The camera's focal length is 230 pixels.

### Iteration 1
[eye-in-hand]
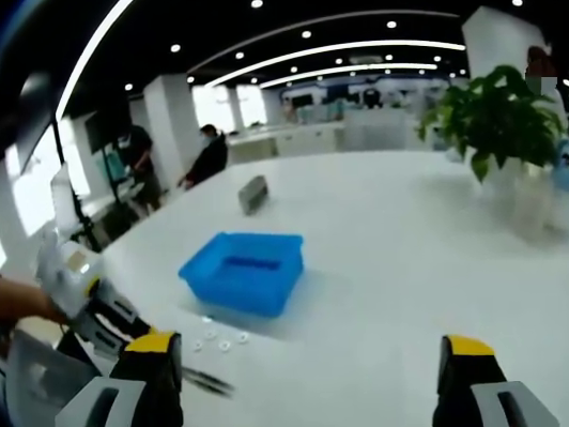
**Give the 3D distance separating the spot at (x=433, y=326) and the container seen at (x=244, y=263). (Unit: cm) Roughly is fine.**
31 centimetres

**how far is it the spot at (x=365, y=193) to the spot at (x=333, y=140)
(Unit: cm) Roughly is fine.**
205 centimetres

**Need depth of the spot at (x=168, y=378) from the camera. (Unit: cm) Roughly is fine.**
6 centimetres

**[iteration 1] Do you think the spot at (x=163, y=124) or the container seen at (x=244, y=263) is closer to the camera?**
The container seen at (x=244, y=263)

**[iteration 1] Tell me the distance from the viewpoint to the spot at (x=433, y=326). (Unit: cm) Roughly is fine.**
19 centimetres


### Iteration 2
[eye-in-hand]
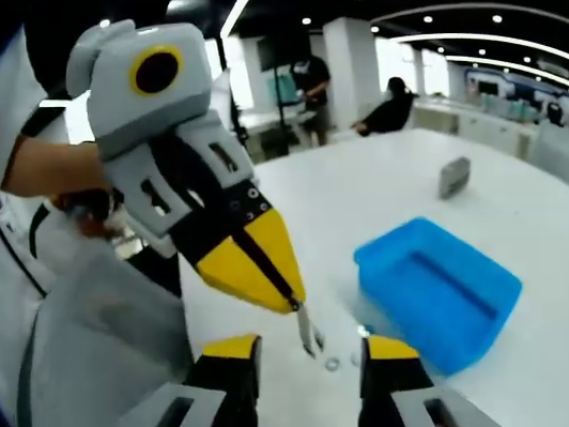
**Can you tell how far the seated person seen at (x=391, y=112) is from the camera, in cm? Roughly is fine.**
163 centimetres

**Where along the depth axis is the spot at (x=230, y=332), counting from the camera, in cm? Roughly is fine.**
23 centimetres

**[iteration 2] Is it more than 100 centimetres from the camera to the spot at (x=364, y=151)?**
No

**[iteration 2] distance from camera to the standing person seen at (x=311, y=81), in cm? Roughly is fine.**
200 centimetres


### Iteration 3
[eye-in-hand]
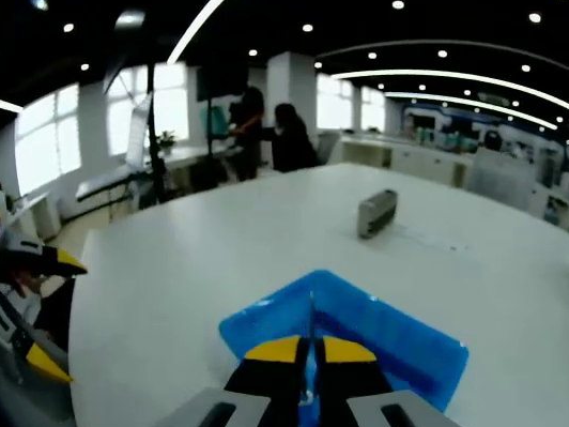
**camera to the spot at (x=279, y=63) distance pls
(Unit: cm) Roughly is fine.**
332 centimetres

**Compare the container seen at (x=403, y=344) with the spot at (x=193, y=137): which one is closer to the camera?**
The container seen at (x=403, y=344)

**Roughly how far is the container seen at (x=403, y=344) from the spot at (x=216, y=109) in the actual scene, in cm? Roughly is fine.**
183 centimetres

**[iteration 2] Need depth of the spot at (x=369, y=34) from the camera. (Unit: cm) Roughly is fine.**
279 centimetres

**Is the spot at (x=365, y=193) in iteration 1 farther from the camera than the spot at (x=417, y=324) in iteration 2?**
Yes


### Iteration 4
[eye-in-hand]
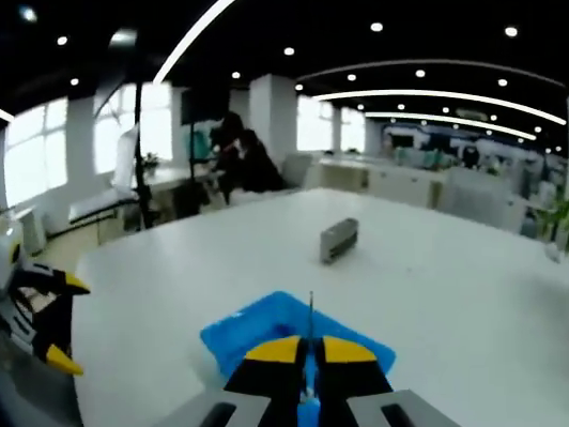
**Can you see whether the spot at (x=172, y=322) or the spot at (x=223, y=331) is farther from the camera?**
The spot at (x=172, y=322)

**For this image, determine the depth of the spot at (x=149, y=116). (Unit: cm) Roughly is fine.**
346 centimetres

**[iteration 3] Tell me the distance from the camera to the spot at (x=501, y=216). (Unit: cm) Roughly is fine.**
45 centimetres

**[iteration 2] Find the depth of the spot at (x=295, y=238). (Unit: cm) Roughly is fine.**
37 centimetres

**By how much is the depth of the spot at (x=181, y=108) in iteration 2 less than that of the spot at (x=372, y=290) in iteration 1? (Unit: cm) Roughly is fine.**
17 centimetres

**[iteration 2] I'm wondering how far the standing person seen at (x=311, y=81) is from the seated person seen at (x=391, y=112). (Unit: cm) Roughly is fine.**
87 centimetres

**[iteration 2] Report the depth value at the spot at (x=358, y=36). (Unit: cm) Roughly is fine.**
277 centimetres

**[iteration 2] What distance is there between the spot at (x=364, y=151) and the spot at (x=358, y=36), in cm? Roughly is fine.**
355 centimetres

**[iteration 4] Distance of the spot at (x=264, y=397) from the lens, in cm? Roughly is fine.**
5 centimetres

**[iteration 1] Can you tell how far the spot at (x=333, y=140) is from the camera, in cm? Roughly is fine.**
243 centimetres

